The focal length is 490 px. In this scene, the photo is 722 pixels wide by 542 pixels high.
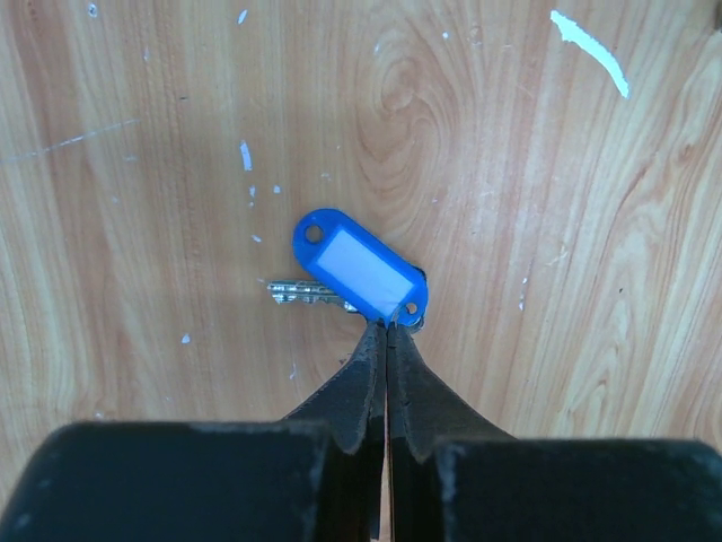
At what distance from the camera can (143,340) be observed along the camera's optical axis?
0.585 ft

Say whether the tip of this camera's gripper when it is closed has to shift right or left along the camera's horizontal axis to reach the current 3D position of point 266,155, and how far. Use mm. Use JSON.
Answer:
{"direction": "left", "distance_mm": 37}

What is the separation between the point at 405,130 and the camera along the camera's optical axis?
5.79 inches

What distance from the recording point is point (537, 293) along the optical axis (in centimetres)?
16.7

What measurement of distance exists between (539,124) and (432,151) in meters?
0.033

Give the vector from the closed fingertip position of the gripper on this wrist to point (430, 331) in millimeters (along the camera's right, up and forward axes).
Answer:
(17, -3, 25)

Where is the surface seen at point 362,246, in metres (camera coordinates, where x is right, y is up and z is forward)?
(0.001, 0.007, 0.151)

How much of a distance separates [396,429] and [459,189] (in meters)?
0.098

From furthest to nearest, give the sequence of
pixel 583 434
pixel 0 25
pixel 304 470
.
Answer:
pixel 583 434, pixel 0 25, pixel 304 470

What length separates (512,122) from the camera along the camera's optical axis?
145 millimetres

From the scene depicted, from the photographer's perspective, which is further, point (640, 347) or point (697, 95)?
point (640, 347)

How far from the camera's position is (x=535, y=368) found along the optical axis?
0.180 meters

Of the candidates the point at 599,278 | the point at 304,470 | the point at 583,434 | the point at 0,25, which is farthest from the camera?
the point at 583,434

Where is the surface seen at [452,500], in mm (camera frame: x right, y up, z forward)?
(6, -16, 33)

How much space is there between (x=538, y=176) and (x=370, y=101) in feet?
0.189

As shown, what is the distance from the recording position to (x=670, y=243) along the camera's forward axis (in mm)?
159

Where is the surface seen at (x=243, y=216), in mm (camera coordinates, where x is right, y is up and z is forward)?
(-37, 18, 159)

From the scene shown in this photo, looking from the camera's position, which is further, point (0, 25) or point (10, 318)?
point (10, 318)

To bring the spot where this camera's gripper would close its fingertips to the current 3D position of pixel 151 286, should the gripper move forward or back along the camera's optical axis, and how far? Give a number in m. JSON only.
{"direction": "forward", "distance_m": 0.021}

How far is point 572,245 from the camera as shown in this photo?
0.160 meters

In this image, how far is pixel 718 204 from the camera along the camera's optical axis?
153 mm

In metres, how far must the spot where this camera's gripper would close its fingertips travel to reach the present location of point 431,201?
0.044

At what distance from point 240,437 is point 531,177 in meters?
0.139

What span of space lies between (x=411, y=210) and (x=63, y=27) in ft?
0.362

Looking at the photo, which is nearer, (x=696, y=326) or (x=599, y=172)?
(x=599, y=172)

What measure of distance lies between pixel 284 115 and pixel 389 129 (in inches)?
1.23

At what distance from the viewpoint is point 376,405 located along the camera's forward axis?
3.37 inches
